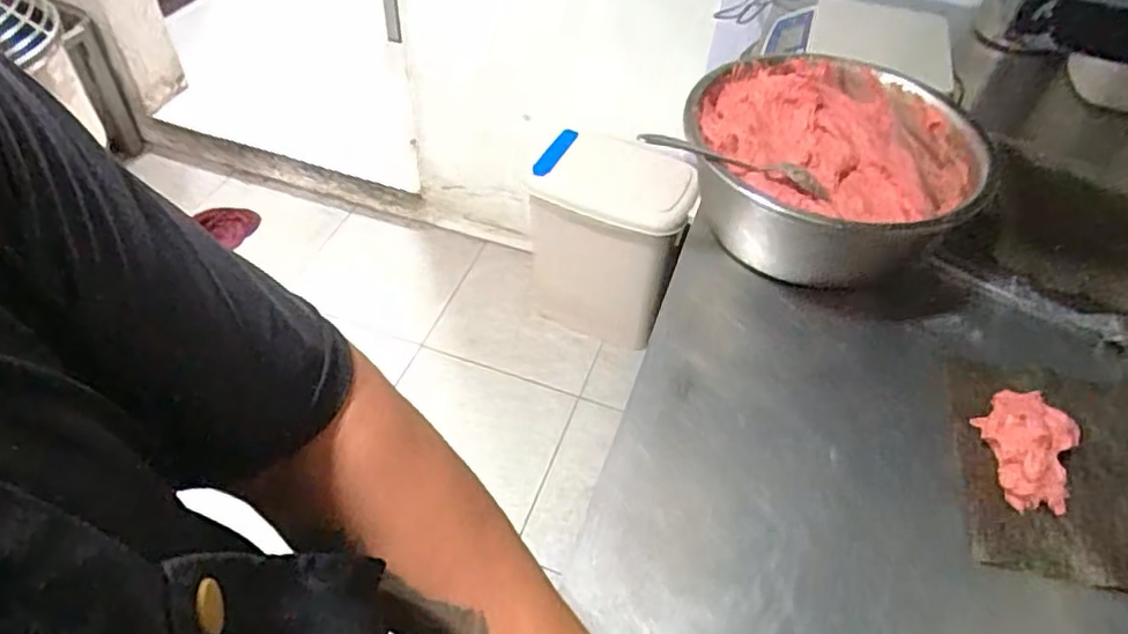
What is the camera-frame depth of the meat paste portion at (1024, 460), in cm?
58.3
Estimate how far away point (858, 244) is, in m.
0.68
